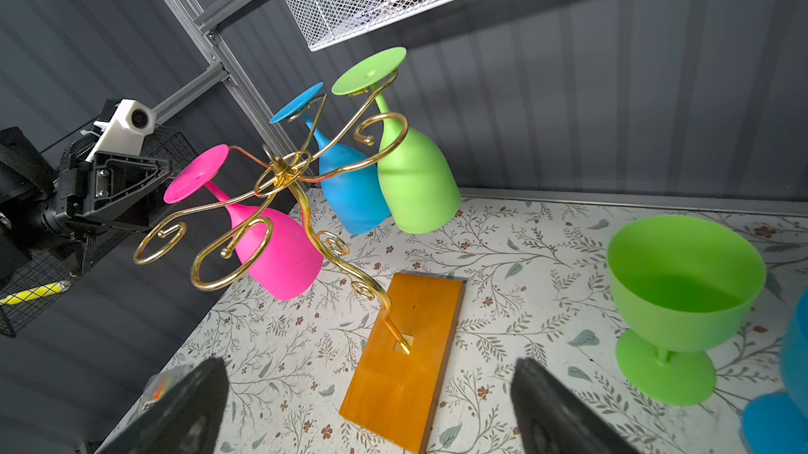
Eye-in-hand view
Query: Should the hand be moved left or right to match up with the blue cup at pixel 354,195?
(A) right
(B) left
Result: B
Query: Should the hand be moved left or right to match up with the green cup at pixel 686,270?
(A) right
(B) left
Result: A
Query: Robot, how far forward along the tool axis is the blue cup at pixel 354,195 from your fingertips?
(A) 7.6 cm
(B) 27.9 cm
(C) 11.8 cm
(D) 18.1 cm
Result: B
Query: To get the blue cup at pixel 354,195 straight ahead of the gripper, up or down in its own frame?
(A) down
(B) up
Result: A
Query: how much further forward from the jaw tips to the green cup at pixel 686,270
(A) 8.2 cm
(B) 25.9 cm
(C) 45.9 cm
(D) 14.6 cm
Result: D
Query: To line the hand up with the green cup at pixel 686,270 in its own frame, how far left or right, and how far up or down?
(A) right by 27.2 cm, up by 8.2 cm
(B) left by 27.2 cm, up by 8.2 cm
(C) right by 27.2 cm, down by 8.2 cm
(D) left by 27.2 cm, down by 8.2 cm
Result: C
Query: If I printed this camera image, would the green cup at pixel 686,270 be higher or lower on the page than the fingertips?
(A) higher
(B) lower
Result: A
